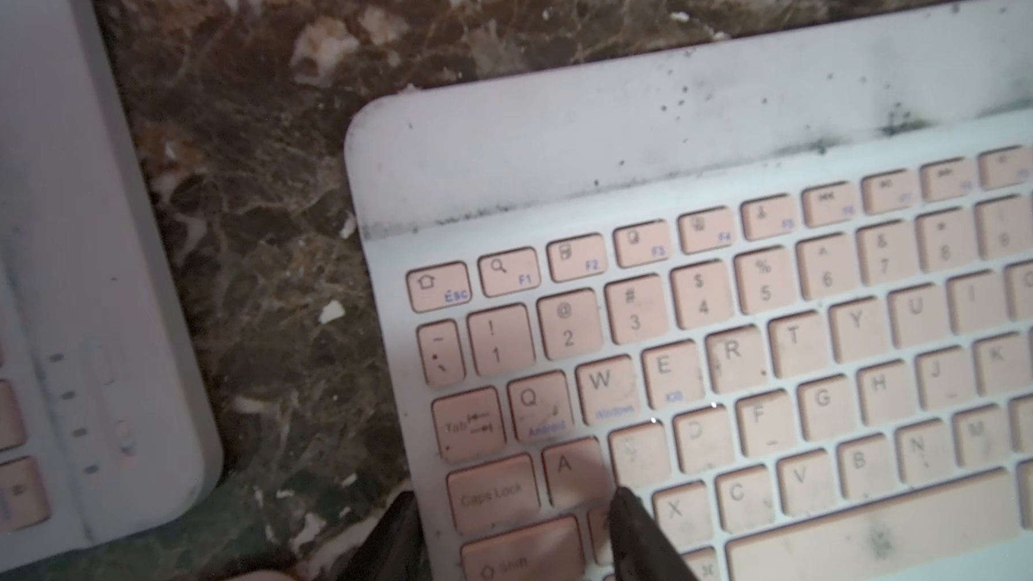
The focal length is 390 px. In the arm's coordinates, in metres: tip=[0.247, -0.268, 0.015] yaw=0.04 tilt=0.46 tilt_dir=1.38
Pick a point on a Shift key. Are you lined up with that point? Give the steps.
Shift key: at (531, 560)
Spot straight below the gripper: (514, 510)
Error right in the picture: about 0.004 m
Error up in the picture: about -0.008 m
Picture right, in the arm's axes = (cos(yaw), sin(yaw)) = (cos(0.04), sin(0.04)) = (0.999, 0.040)
Picture up, in the arm's axes = (-sin(yaw), cos(yaw)) = (-0.040, 0.999)
Move = error right * picture right + error up * picture up = 0.004 * (0.999, 0.040) + (-0.008) * (-0.040, 0.999) = (0.004, -0.008) m
Target = tip + move = (0.247, -0.268) + (0.004, -0.008) = (0.251, -0.276) m
Distance to move = sqrt(0.004^2 + (-0.008)^2) = 0.009 m
Lined up (within 0.02 m)? 0.009 < 0.02, so yes
